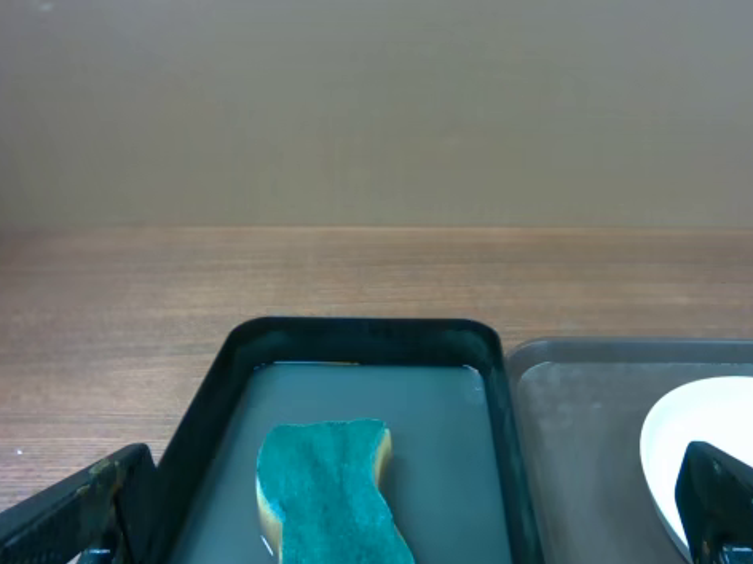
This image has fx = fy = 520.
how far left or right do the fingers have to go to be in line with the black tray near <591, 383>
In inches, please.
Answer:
Right 4.8 in
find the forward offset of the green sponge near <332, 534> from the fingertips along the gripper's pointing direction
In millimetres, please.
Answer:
90 mm
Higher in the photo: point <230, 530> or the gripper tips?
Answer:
The gripper tips
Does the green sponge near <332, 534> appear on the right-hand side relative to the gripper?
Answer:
No
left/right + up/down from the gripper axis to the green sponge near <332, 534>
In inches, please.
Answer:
Left 1.6 in, then down 5.2 in
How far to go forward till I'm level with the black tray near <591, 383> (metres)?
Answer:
0.234 m
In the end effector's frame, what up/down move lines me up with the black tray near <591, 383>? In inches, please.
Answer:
Down 6.1 in
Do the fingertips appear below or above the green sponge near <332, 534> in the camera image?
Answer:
Above
